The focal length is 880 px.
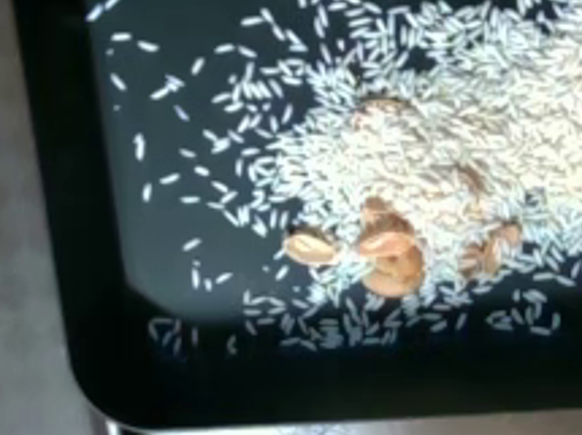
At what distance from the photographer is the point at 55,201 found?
287mm

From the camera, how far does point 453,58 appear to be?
285 mm

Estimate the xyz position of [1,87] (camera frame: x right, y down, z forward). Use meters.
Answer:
(-0.099, -0.044, 0.298)

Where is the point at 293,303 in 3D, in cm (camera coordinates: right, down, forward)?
(0.1, 3.0, 30.7)

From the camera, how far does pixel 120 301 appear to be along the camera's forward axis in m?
0.309

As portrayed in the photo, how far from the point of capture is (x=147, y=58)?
0.963 ft

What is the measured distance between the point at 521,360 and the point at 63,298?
156mm

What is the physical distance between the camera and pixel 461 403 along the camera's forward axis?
0.287 m

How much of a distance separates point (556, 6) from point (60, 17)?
0.520 feet

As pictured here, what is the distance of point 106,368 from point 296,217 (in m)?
0.082

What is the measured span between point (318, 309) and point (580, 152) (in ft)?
0.333

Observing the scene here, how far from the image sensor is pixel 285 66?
290mm

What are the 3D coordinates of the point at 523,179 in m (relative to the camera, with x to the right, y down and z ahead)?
(0.076, -0.012, 0.290)

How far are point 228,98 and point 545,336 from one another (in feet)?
0.443

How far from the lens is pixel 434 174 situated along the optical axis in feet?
0.958

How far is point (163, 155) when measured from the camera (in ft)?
0.984

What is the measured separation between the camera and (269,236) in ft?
0.993

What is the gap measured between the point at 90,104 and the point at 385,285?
11.8 cm
